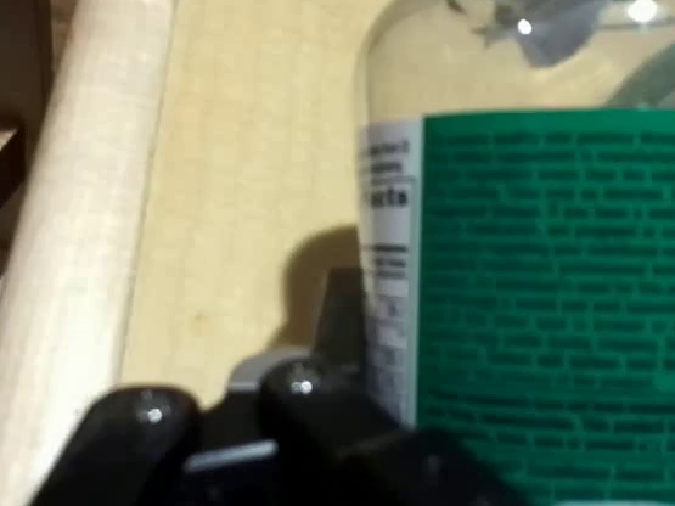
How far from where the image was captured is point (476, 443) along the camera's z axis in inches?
4.48

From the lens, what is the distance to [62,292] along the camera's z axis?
0.208m

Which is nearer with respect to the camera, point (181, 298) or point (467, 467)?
point (467, 467)

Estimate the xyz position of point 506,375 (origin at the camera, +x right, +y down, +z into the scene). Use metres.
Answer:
(0.021, 0.015, 0.112)

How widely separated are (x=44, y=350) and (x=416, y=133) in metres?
0.115

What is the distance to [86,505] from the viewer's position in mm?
97

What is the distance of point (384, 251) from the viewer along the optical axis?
12.7 cm

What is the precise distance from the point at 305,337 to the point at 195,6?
0.113m

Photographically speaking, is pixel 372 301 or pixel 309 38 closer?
pixel 372 301

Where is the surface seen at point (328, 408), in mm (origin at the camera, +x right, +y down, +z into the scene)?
(-1, 20, 114)

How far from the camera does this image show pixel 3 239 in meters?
0.542

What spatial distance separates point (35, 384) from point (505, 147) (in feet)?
0.414

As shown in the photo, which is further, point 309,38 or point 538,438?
point 309,38

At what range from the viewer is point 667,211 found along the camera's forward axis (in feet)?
0.350

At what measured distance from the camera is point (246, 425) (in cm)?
12.0

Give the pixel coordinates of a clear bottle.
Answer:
[592, 282]

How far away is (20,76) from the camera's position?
473 mm
